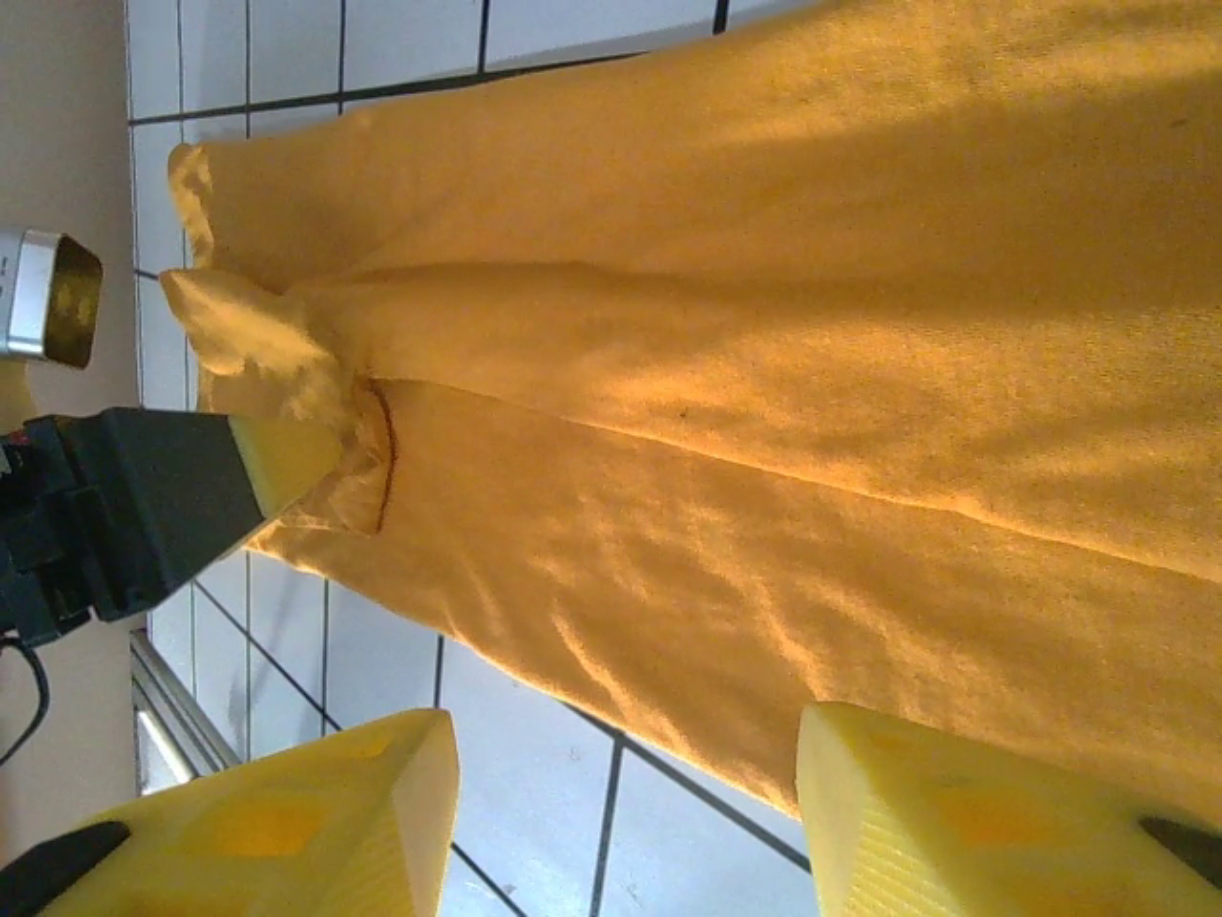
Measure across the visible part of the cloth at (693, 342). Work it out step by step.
True size ≈ 18.9 cm
Opposite edges: (693, 46), (693, 761)
Size in pixels = 761 − 46 = 715 px
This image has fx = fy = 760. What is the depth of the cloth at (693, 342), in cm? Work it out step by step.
Distance from the camera = focal length × true size ÷ size in pixels = 760 × 18.9 ÷ 715 = 20.1 cm
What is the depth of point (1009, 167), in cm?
14.4
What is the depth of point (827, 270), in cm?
17.1
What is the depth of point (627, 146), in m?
0.210
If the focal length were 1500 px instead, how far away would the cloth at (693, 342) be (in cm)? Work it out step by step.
Distance from the camera = focal length × true size ÷ size in pixels = 1500 × 18.9 ÷ 715 = 39.7 cm
